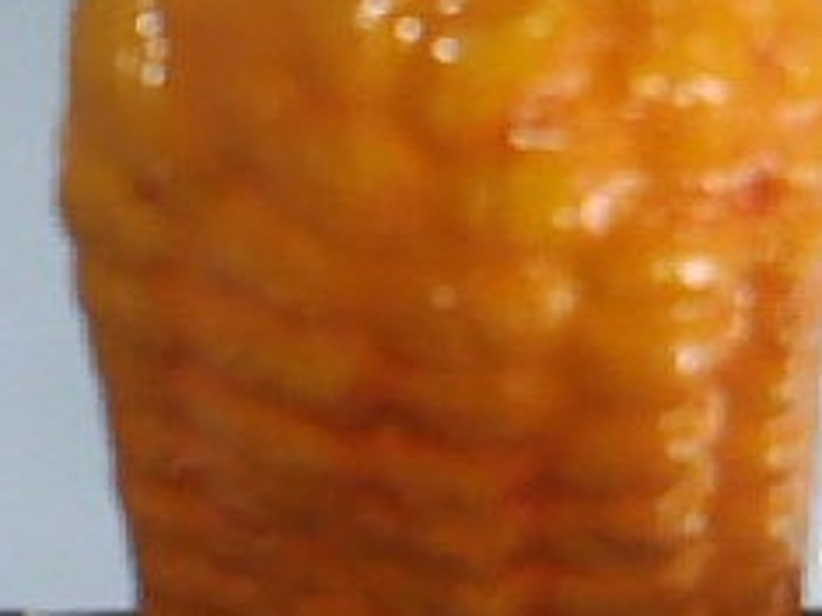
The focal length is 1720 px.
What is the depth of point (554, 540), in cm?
8.8
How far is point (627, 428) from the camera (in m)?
0.086
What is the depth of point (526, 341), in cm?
8.3
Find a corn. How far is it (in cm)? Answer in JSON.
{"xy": [473, 54], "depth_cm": 8.0}
